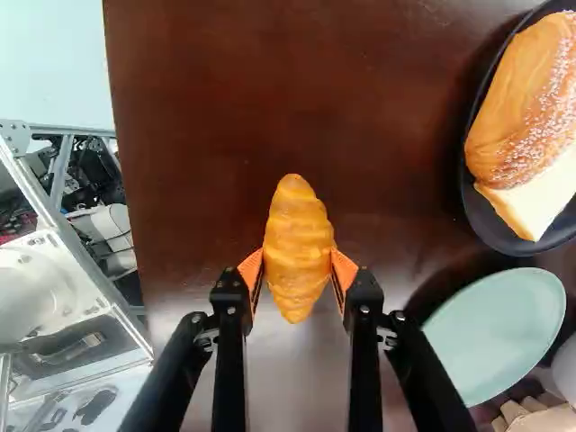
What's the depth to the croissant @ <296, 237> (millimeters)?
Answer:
172
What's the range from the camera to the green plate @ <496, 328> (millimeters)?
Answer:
305
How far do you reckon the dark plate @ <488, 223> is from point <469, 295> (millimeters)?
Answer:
95
